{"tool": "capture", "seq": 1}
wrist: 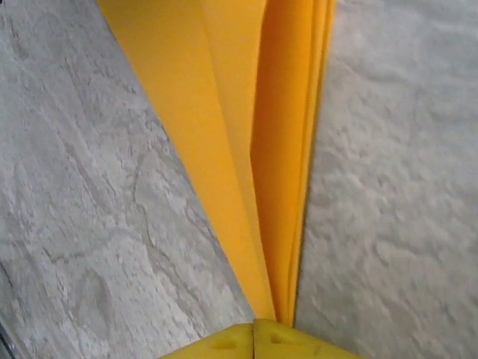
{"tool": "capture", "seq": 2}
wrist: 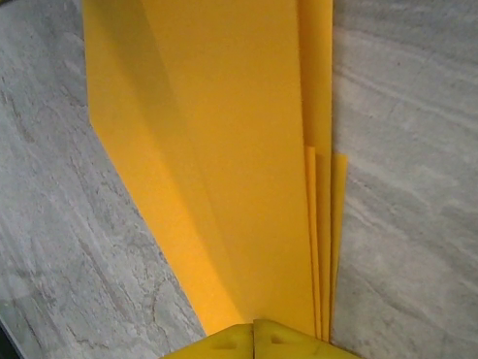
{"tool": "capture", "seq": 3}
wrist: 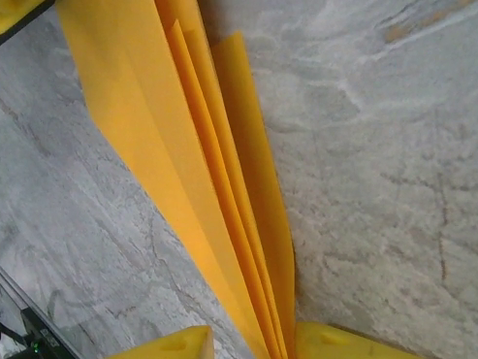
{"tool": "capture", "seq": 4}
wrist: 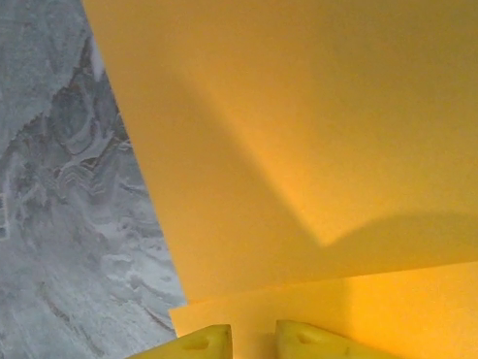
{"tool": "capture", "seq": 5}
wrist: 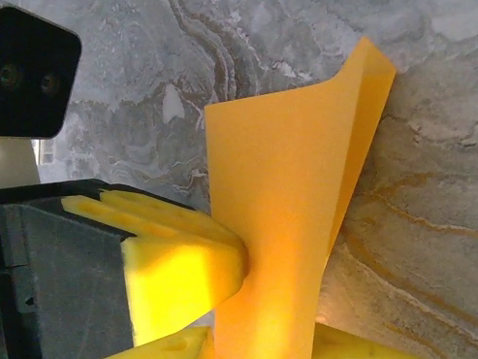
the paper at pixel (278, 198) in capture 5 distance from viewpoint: 11.9 cm
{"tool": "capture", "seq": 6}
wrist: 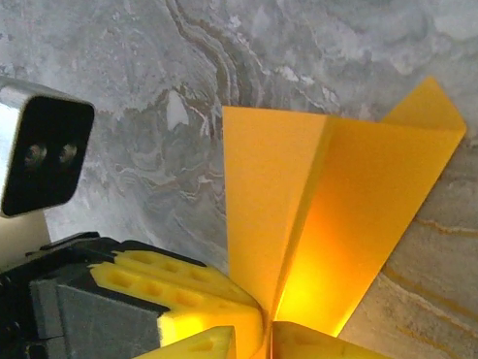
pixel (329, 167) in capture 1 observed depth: 8.0 cm
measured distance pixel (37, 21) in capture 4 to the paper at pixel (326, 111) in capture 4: 19.4 cm
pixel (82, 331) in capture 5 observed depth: 11.1 cm
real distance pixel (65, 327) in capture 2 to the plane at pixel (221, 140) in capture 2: 16.6 cm
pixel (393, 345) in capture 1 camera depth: 7.1 cm
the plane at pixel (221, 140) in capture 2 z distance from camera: 9.0 cm
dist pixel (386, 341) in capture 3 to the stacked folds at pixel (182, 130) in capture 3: 7.3 cm
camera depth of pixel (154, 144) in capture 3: 12.3 cm
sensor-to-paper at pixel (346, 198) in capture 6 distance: 9.9 cm
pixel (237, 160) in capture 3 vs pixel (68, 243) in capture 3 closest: pixel (237, 160) in capture 3
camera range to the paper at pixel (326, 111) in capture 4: 7.5 cm
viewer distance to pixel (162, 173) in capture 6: 20.0 cm
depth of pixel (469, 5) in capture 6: 7.3 cm
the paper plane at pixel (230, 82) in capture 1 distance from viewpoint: 8.9 cm
